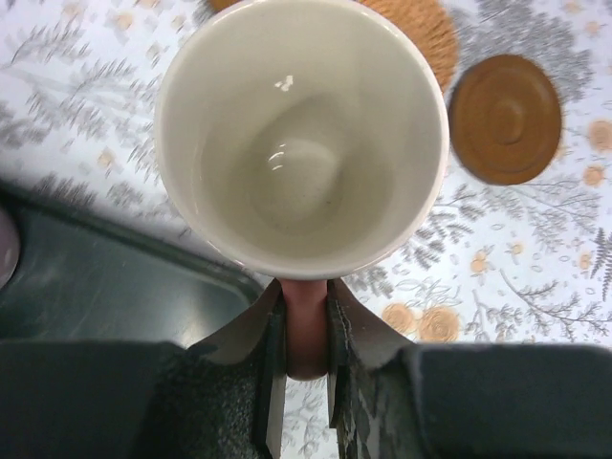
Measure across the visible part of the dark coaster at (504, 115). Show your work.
Physical size: about 10.9 cm
Edge pixels: (505, 54), (505, 184)
Size in pixels = 184 - 54 = 130 px
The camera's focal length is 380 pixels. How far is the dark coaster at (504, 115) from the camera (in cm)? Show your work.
Distance from the camera = focal length * physical size / size in pixels = 380 * 10.9 / 130 = 31.9 cm
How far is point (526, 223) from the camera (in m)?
0.336
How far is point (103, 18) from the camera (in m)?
0.254
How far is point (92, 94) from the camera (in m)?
0.254
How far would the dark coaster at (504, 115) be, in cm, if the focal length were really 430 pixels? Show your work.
Distance from the camera = focal length * physical size / size in pixels = 430 * 10.9 / 130 = 36.1 cm
